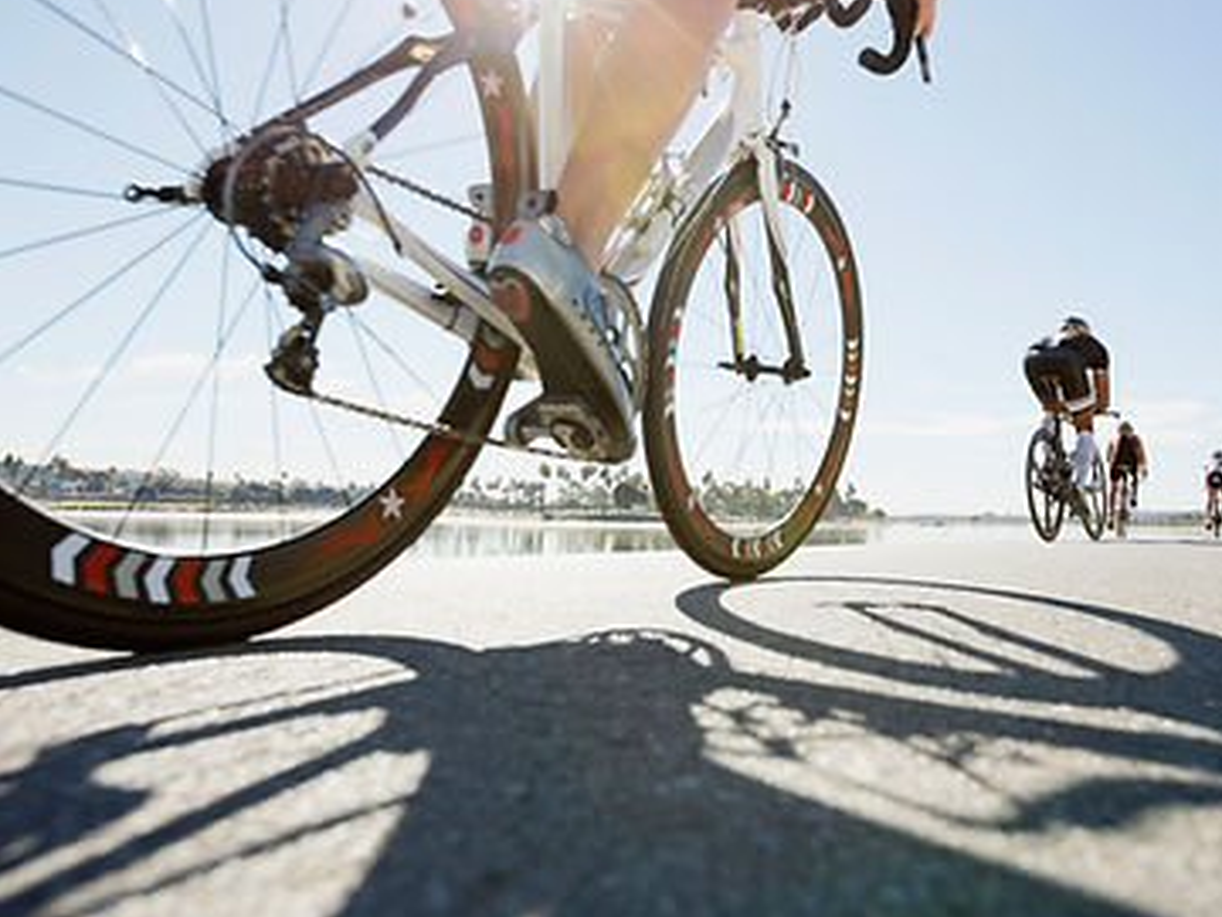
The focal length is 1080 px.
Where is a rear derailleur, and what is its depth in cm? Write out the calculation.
Pixel: (293, 229)
Endpoints: (273, 127), (310, 392)
Size in the image = sqrt((310 - 273)**2 + (392 - 127)**2) = 268 px
Physical size ~ 17.0 cm
Distance = focal length * physical size / size in the image = 1080 * 17.0 / 268 = 68.5 cm
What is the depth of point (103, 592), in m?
0.636
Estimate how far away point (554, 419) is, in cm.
80.1
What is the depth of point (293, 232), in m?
0.697
